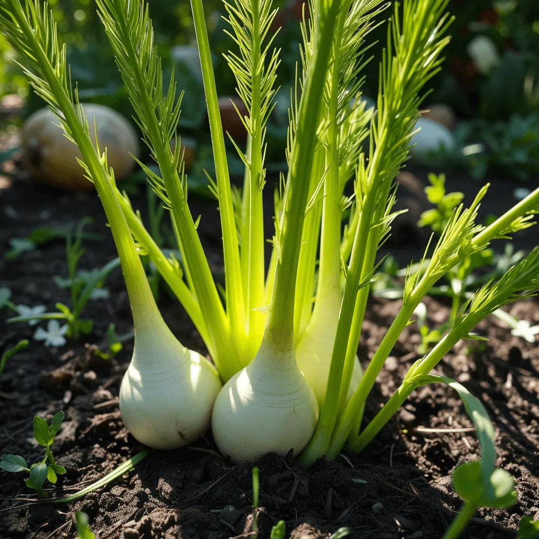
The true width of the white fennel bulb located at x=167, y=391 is 8 cm.
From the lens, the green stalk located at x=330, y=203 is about 68 cm away.
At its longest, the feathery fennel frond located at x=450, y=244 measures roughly 11 cm.
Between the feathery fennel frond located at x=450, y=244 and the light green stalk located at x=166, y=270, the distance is 25 cm.
